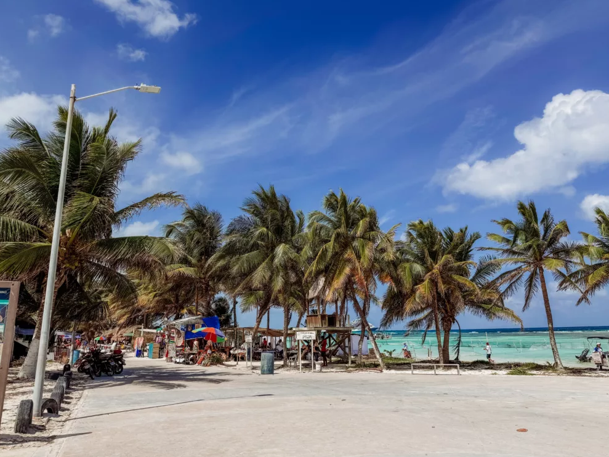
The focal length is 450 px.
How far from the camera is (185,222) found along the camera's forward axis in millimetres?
35553

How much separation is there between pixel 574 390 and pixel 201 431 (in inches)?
474

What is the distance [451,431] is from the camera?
7799 millimetres

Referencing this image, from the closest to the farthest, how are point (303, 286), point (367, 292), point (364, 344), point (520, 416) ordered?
point (520, 416) → point (367, 292) → point (303, 286) → point (364, 344)

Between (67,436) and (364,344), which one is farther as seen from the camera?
(364,344)

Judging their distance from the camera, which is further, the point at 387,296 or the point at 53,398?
the point at 387,296

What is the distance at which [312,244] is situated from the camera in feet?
83.6

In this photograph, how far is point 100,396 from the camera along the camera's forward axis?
1260 cm

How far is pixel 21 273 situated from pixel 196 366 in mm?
13780

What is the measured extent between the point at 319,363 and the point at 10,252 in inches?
612

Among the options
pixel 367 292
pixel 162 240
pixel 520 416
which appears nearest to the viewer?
pixel 520 416

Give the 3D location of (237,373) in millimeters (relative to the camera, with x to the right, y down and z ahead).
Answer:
(-3185, 6948, 21520)

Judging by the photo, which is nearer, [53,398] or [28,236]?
[53,398]

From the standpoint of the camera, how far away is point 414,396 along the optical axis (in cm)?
1260

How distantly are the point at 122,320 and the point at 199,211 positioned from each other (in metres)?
20.2

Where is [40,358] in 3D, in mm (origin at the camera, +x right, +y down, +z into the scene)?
(-5522, 2718, 9383)

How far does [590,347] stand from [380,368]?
42489 millimetres

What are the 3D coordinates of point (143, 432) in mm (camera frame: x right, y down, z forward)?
(-2827, 3581, 7895)

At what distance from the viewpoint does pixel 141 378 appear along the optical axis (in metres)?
17.9

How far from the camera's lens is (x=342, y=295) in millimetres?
31070

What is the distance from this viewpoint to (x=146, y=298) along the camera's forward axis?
38.3 m

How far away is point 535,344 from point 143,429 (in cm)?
6562

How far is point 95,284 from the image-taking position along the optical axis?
66.8 feet
